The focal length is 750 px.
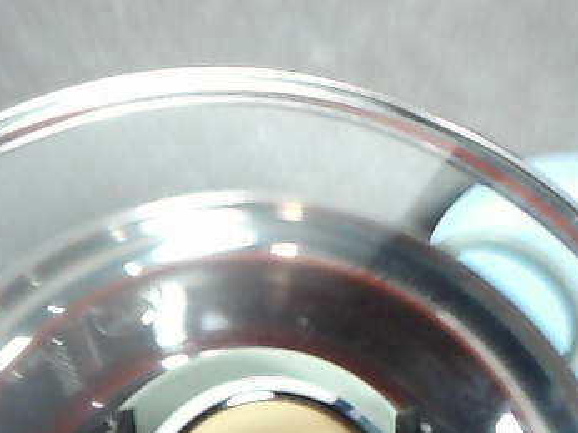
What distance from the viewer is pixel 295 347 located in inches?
7.68

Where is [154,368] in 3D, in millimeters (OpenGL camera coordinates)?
(-35, -39, -191)

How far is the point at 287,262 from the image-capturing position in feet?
0.653

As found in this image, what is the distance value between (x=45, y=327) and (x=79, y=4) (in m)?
0.407

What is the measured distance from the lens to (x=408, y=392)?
0.188 metres

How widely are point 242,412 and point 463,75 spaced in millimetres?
459

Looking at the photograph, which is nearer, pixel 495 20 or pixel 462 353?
pixel 462 353

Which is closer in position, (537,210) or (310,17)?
(537,210)

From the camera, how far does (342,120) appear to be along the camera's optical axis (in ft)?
0.690

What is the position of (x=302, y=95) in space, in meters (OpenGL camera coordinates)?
(0.004, 0.032, -0.207)

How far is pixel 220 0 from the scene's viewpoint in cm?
56.0

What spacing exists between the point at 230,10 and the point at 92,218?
0.383m

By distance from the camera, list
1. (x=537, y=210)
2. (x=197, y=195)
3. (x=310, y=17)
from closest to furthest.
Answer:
(x=537, y=210) → (x=197, y=195) → (x=310, y=17)

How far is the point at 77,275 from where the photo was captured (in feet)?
0.639

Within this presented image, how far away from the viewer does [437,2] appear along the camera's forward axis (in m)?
0.574

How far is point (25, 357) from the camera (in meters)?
0.188

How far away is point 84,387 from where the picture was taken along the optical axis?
189 mm

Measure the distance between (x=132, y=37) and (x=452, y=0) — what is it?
0.234 metres

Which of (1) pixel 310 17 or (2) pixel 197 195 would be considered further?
(1) pixel 310 17

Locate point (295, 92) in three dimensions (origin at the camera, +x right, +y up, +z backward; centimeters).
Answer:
(0.2, 3.3, -20.7)

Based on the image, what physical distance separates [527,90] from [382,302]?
37.9cm

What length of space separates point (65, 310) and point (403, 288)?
8.7 centimetres

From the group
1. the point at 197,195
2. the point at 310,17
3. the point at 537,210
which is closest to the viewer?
the point at 537,210
